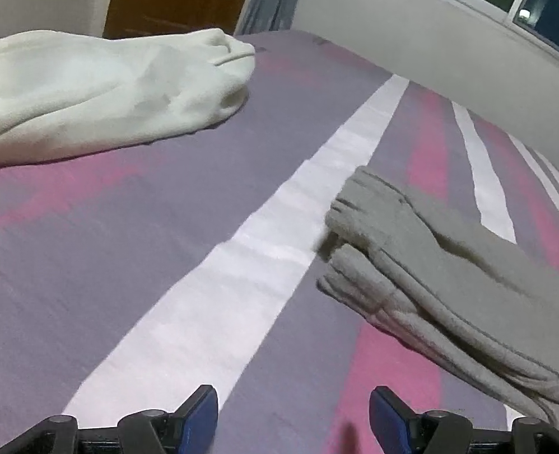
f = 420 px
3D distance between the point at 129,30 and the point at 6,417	246 centimetres
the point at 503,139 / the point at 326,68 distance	58 centimetres
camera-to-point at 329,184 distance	41 centimetres
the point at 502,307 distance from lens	28 centimetres
